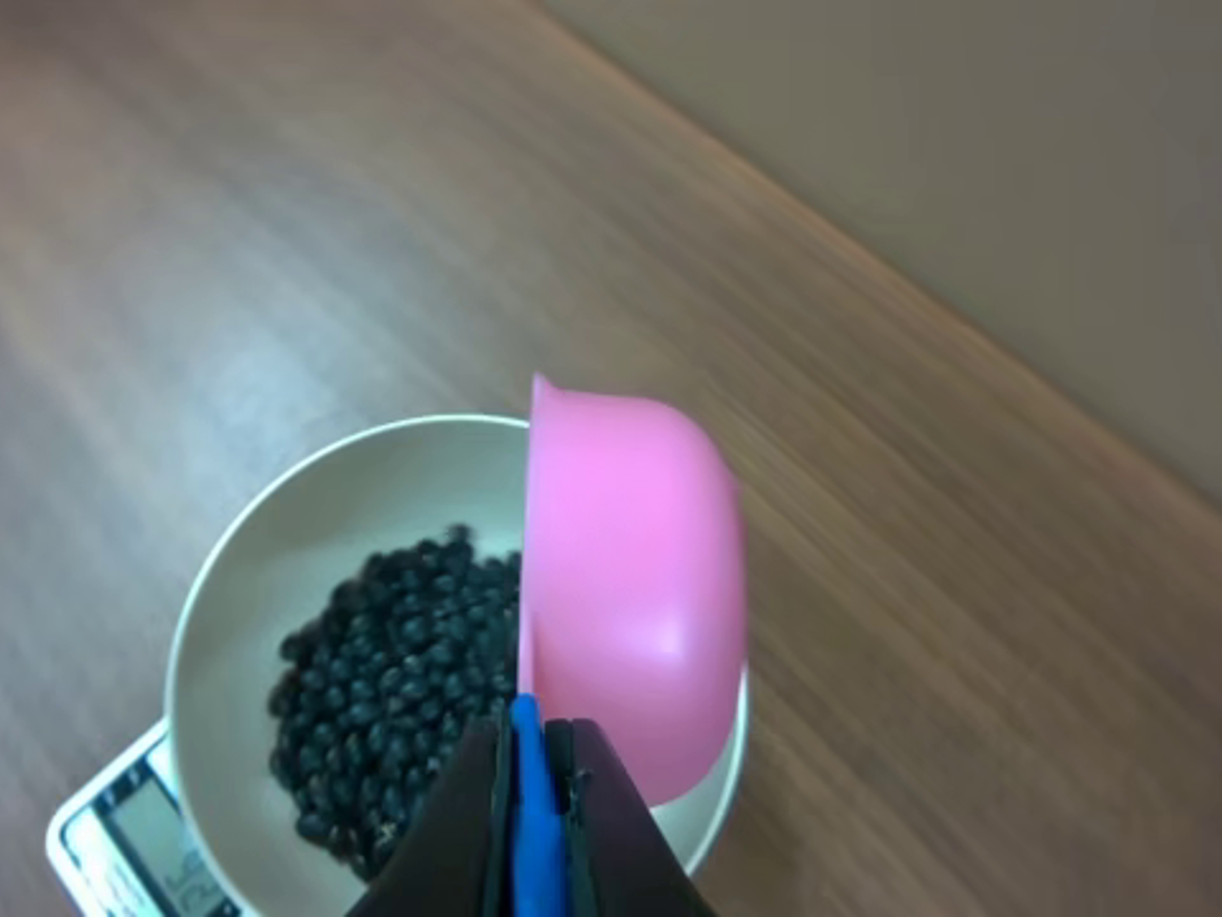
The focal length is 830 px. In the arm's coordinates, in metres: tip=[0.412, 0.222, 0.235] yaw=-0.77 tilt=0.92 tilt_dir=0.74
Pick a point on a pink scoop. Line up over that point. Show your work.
Pink scoop: at (632, 536)
Spot straight below the gripper: (483, 856)
Offset right in the picture ≈ 0.015 m
Offset up in the picture ≈ 0.033 m
Picture right, in the arm's axes = (cos(yaw), sin(yaw)) = (cos(-0.77), sin(-0.77)) = (0.718, -0.696)
Picture up, in the arm's axes = (-sin(yaw), cos(yaw)) = (0.696, 0.718)
Move = offset right · picture right + offset up · picture up = 0.015 · (0.718, -0.696) + 0.033 · (0.696, 0.718) = (0.034, 0.013) m
Target = tip + move = (0.412, 0.222) + (0.034, 0.013) = (0.446, 0.235) m
Length of the move = √(0.034² + 0.013²) = 0.036 m
Lined up before the move (within 0.02 m)? 0.036 ≥ 0.02, so no
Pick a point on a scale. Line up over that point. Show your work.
Scale: at (123, 852)
Spot straight below the gripper: (483, 856)
Offset right in the picture ≈ -0.128 m
Offset up in the picture ≈ -0.002 m
Picture right, in the arm's axes = (cos(yaw), sin(yaw)) = (cos(-0.77), sin(-0.77)) = (0.718, -0.696)
Picture up, in the arm's axes = (-sin(yaw), cos(yaw)) = (0.696, 0.718)
Move = offset right · picture right + offset up · picture up = -0.128 · (0.718, -0.696) + (-0.002) · (0.696, 0.718) = (-0.093, 0.088) m
Target = tip + move = (0.412, 0.222) + (-0.093, 0.088) = (0.319, 0.310) m
Length of the move = √((-0.093)² + 0.088²) = 0.128 m
Lined up before the move (within 0.02 m)? 0.128 ≥ 0.02, so no
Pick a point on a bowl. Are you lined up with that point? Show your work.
Bowl: at (428, 472)
Spot straight below the gripper: (483, 856)
Offset right in the picture ≈ -0.026 m
Offset up in the picture ≈ 0.121 m
Picture right, in the arm's axes = (cos(yaw), sin(yaw)) = (cos(-0.77), sin(-0.77)) = (0.718, -0.696)
Picture up, in the arm's axes = (-sin(yaw), cos(yaw)) = (0.696, 0.718)
Move = offset right · picture right + offset up · picture up = -0.026 · (0.718, -0.696) + 0.121 · (0.696, 0.718) = (0.066, 0.105) m
Target = tip + move = (0.412, 0.222) + (0.066, 0.105) = (0.478, 0.327) m
Length of the move = √(0.066² + 0.105²) = 0.124 m
Lined up (within 0.02 m)? 0.124 ≥ 0.02, so no
